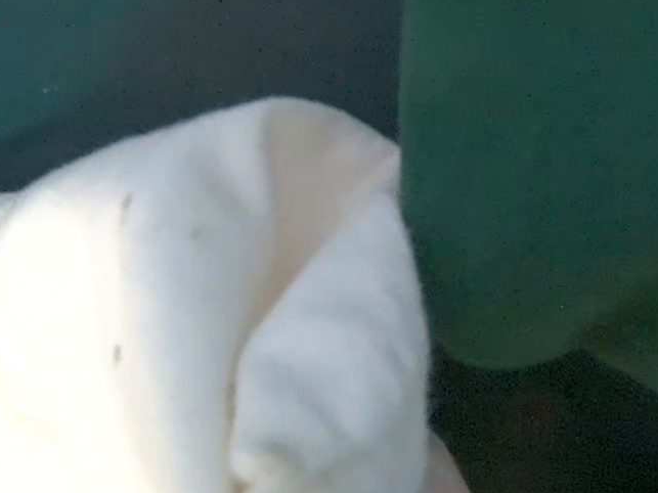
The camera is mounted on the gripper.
Operator: So which is further, the surface at (286,38) or the surface at (476,41)?
Robot: The surface at (286,38)
Operator: So which is further, the surface at (252,51) or the surface at (488,243)?
Robot: The surface at (252,51)
Operator: So which is further, the surface at (100,60) or the surface at (477,309)?
Robot: The surface at (100,60)
